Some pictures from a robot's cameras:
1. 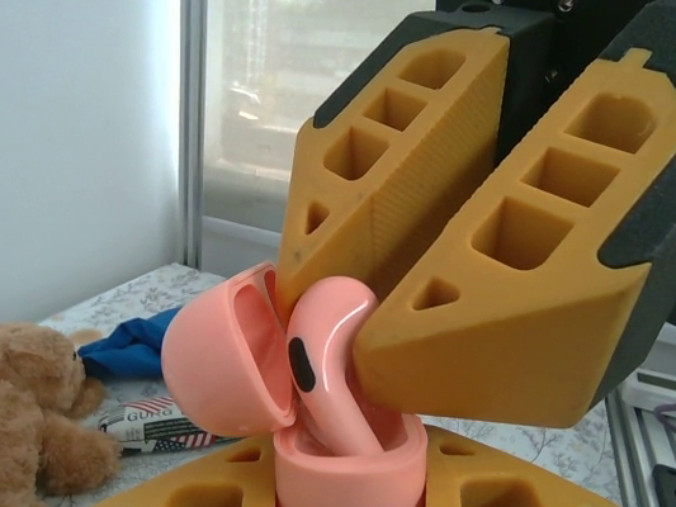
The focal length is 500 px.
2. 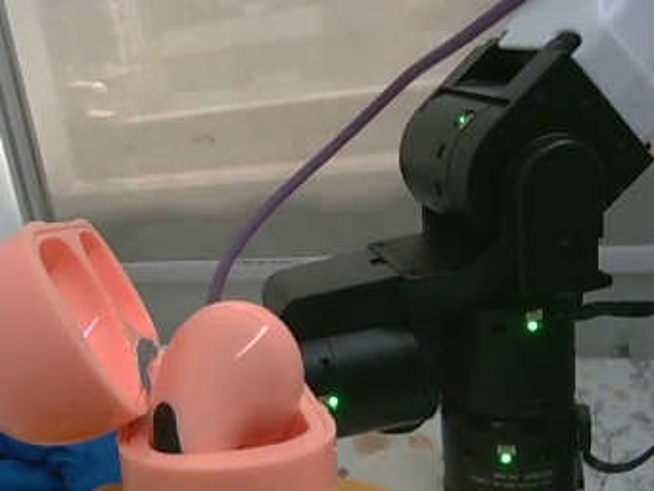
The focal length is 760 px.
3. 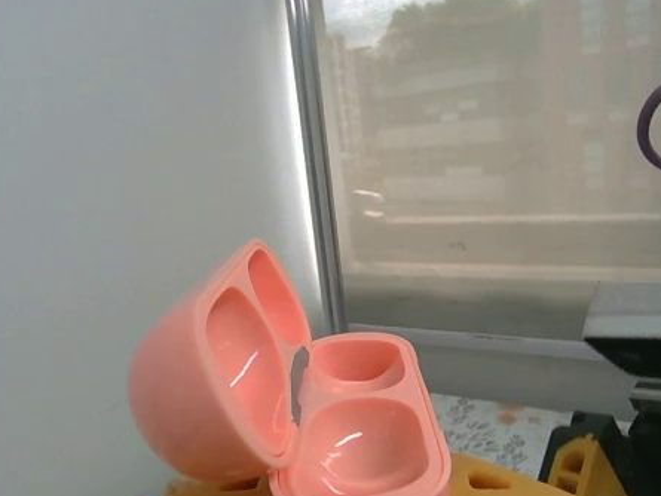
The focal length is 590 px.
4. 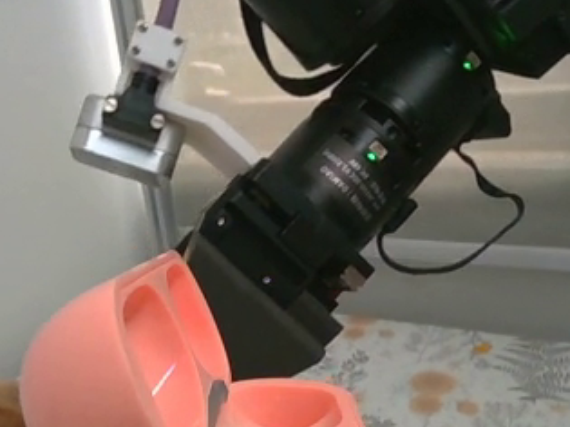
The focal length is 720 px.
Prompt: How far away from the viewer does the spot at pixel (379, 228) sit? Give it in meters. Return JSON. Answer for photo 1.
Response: {"answer_m": 0.089}

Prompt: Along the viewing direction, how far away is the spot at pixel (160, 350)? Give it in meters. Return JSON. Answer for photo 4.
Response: {"answer_m": 0.085}

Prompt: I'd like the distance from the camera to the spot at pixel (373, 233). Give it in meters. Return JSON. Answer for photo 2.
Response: {"answer_m": 0.864}

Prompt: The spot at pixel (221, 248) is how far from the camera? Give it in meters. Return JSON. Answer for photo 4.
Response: {"answer_m": 0.245}

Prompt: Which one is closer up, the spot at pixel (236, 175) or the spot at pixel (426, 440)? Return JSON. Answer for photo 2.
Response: {"answer": "spot at pixel (426, 440)"}

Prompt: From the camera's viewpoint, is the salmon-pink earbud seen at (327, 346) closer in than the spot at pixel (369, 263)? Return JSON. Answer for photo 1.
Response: {"answer": true}

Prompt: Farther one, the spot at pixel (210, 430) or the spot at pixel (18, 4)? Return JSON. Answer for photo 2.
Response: {"answer": "spot at pixel (18, 4)"}

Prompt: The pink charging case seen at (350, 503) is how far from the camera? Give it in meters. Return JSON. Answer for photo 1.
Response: {"answer_m": 0.059}

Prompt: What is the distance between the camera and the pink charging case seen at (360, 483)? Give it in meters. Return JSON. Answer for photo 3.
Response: {"answer_m": 0.066}

